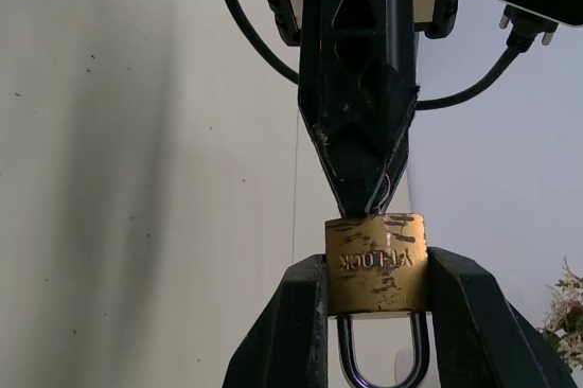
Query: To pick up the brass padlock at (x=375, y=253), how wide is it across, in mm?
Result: 22 millimetres.
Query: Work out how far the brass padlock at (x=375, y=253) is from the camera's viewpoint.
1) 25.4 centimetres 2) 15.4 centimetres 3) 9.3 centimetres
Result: 3)
